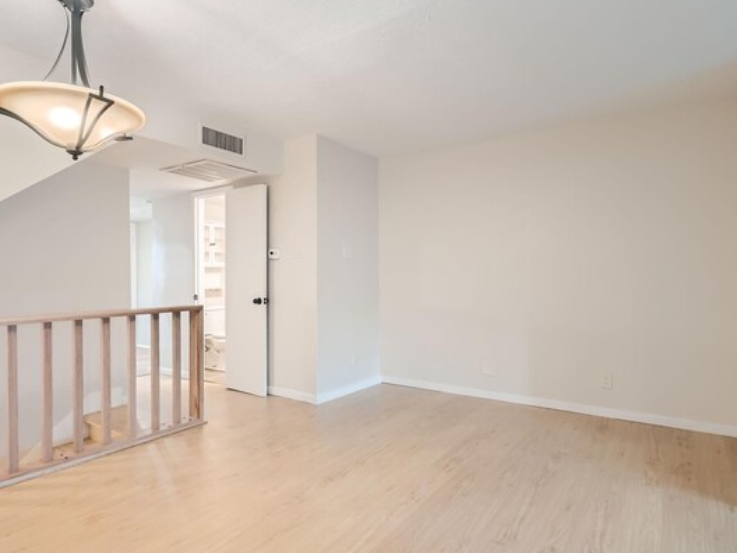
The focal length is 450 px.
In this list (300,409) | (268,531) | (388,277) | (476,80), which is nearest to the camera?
(268,531)

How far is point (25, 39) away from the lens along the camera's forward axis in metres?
2.51

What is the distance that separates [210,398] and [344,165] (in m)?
2.58

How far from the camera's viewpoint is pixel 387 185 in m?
4.85

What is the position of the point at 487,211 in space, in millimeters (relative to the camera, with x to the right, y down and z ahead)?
(1106, -601, 4241)

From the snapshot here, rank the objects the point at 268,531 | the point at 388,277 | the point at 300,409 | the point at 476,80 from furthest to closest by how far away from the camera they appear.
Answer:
the point at 388,277 → the point at 300,409 → the point at 476,80 → the point at 268,531

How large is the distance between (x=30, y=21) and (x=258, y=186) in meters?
2.19

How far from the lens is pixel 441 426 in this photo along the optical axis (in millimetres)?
3443

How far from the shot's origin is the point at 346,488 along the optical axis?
2431mm

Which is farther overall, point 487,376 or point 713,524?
point 487,376

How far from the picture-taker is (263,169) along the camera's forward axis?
418 centimetres

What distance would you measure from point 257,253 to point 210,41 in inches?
86.4

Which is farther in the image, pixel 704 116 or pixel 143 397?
pixel 143 397

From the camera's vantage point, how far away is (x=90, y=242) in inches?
152

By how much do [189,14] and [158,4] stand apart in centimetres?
14

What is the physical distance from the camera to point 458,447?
302 cm

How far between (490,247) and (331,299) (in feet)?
5.10

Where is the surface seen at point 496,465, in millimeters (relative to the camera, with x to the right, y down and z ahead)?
(767, 1139, 2723)

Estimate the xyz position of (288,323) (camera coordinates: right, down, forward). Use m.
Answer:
(-0.76, 0.45, 4.30)

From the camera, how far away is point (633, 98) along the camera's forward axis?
3287 mm

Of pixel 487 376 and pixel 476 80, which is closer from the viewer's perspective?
pixel 476 80

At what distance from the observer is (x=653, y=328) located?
11.4 ft

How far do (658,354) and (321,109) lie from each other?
317 cm
